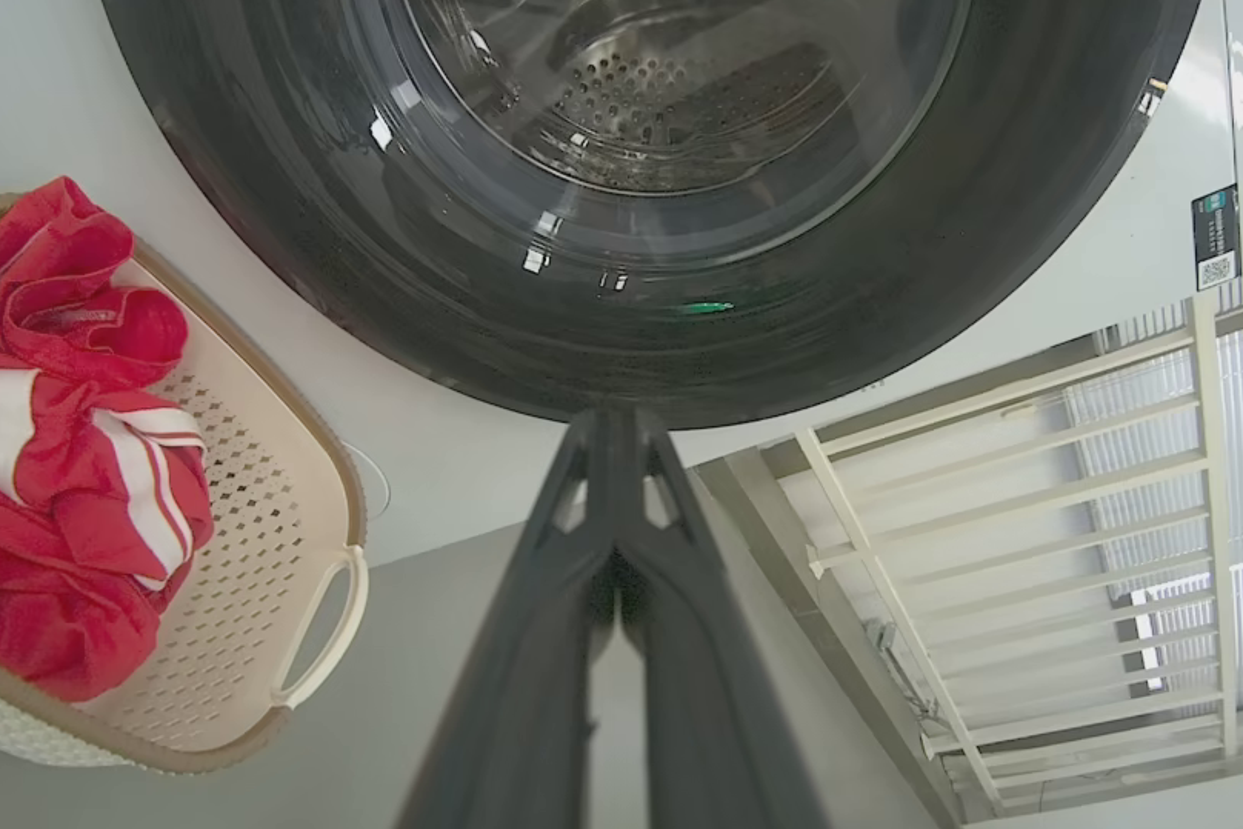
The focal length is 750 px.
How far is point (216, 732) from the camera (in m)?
0.42
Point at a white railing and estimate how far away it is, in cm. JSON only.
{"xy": [1037, 502], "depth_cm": 178.8}
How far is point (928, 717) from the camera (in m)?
2.26
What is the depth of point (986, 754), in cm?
231.9
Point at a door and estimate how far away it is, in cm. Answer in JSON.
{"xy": [269, 148], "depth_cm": 39.4}
